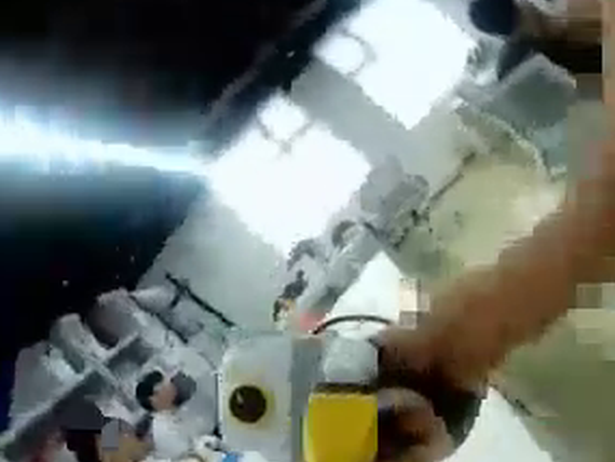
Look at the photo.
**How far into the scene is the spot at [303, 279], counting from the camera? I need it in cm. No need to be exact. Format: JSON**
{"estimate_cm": 381}

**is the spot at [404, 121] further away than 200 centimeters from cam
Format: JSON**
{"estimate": true}

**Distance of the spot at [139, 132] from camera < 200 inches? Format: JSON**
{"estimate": true}

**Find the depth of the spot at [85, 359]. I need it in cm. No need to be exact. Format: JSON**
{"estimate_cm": 353}

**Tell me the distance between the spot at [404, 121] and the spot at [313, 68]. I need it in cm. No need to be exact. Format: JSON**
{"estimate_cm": 117}

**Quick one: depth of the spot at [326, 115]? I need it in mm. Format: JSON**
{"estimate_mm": 4942}

